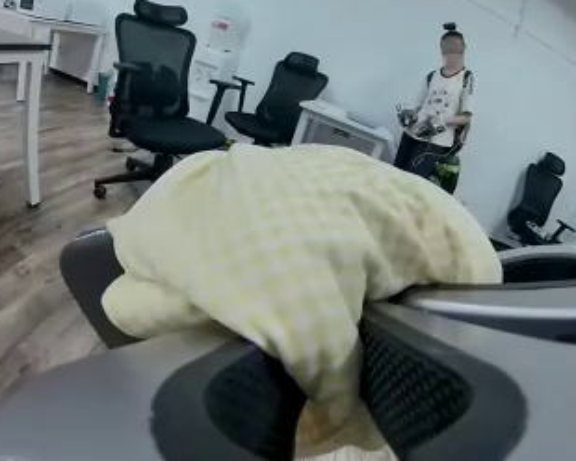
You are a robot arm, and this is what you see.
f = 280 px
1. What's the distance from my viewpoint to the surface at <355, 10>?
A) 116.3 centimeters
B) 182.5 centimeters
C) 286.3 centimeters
B
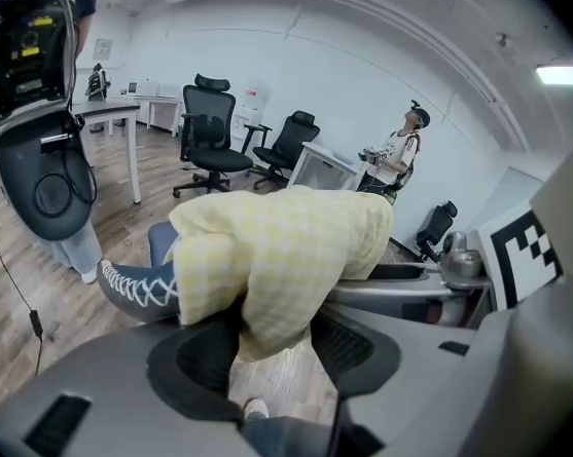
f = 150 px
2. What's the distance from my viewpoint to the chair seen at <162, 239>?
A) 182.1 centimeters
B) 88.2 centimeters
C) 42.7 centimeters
C
